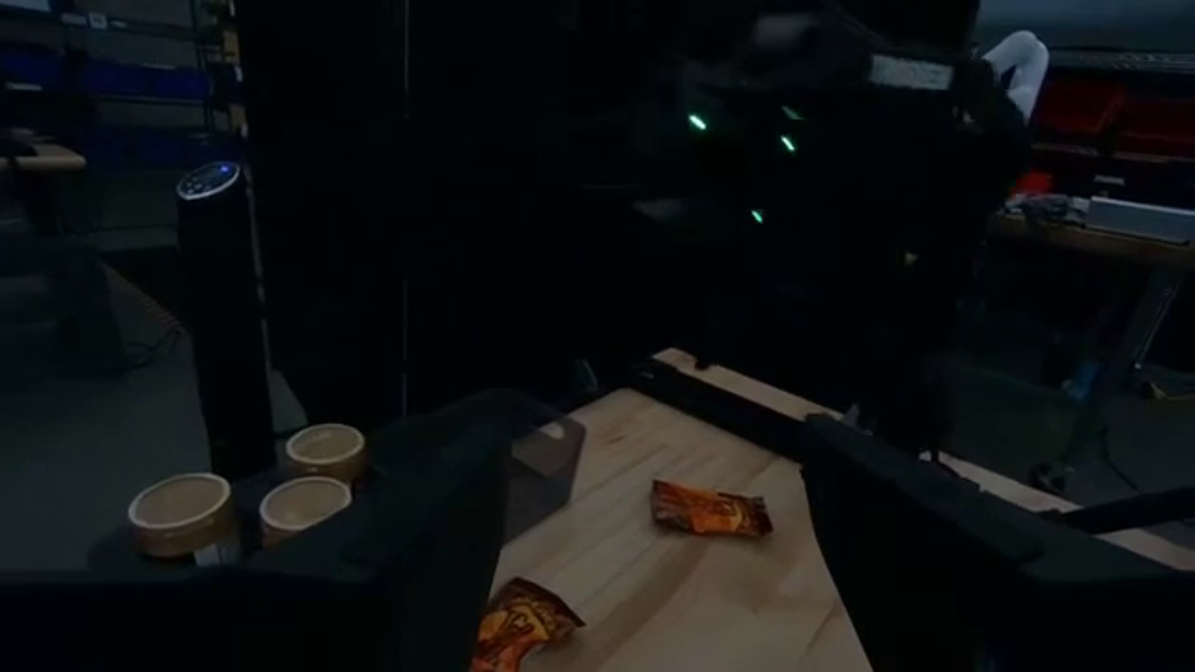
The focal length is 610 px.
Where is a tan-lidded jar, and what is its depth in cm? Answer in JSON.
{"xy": [180, 512], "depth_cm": 39.5}
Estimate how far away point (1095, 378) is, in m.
2.083
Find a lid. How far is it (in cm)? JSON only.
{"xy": [305, 501], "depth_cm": 41.9}
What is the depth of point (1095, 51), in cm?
303.2
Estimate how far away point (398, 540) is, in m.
0.063
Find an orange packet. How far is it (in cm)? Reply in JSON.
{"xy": [702, 512], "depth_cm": 62.7}
